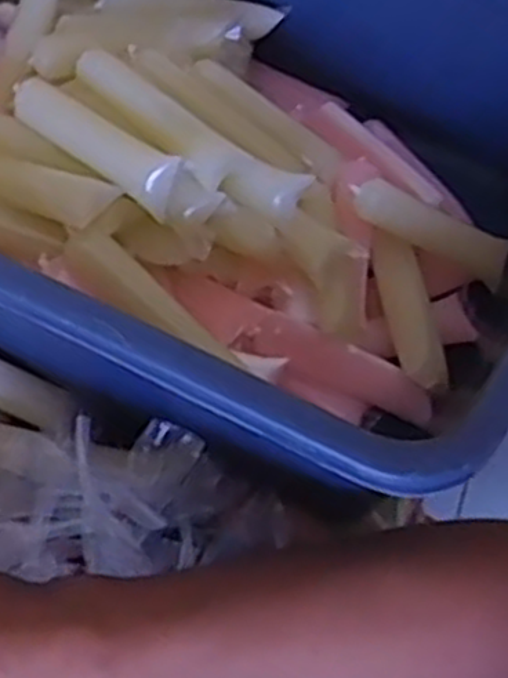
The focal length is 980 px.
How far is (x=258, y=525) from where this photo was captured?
50.8 centimetres

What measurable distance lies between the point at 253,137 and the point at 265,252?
0.262ft

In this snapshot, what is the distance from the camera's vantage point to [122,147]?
504 mm

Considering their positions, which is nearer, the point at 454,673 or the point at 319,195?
the point at 454,673

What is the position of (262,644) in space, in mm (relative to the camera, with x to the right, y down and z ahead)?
(4, 125, 405)

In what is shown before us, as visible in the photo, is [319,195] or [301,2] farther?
[301,2]

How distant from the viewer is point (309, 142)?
0.58 metres

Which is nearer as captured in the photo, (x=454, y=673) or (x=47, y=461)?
(x=454, y=673)

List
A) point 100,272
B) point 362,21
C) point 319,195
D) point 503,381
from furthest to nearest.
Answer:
point 362,21, point 319,195, point 100,272, point 503,381

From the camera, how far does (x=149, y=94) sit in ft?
1.71

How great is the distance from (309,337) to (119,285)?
0.11 metres

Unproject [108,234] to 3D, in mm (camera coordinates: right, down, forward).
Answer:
(-75, -54, 503)

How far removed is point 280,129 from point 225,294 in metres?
0.11

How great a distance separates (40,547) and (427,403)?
22.2 centimetres

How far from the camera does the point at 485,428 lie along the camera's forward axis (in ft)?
1.33

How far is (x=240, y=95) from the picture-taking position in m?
0.56

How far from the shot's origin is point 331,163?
583 mm

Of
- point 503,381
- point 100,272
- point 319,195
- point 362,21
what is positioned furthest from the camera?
point 362,21

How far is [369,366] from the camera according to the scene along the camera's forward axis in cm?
54.2

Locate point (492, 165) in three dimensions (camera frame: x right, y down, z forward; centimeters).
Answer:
(15.6, -11.5, 65.3)

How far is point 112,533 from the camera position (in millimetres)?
475

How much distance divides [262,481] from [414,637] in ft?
0.39

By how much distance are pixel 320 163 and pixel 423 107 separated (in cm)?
11.3
